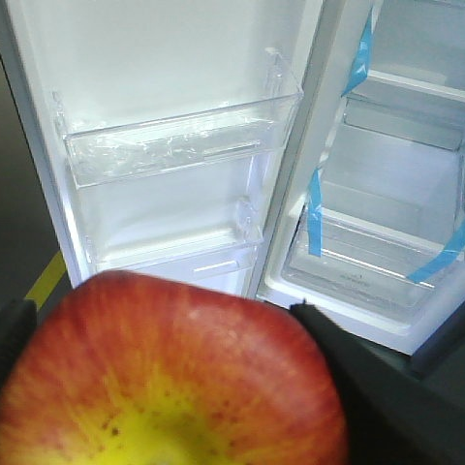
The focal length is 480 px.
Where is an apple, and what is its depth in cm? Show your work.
Position in the image: (149, 370)
Edge pixels: (14, 368), (326, 368)
Span in pixels = 326 − 14 = 312 px
Real span ≈ 5.7 cm
Depth = focal length × real span / span in pixels = 480 × 5.7 / 312 = 8.8 cm
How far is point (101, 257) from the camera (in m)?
0.800
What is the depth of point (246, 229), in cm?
83.1
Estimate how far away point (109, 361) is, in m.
0.085
